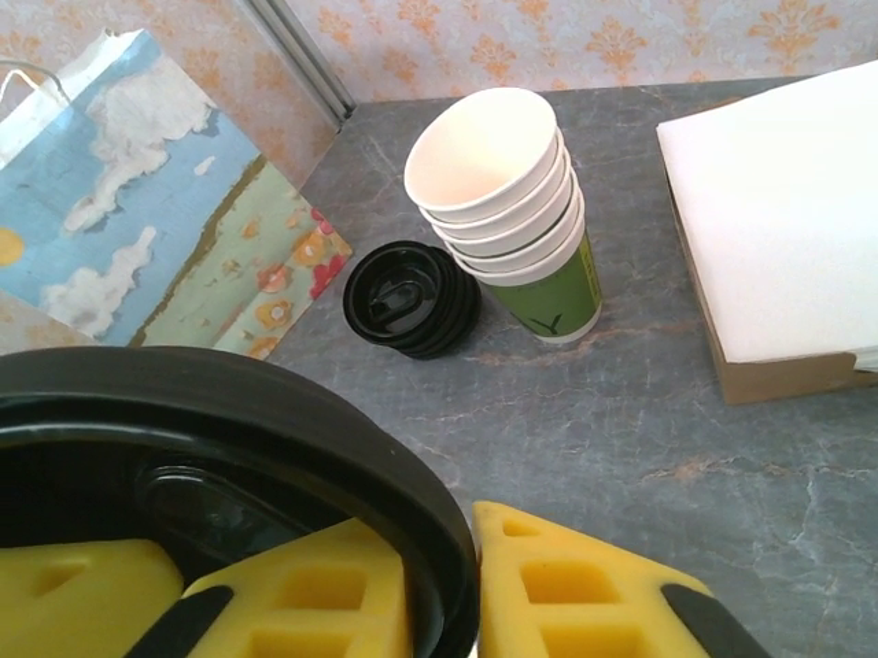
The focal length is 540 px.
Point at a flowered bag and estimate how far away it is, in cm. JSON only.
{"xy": [154, 232], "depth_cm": 43.1}
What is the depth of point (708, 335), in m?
0.328
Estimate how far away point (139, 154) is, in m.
0.401
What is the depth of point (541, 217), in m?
0.287
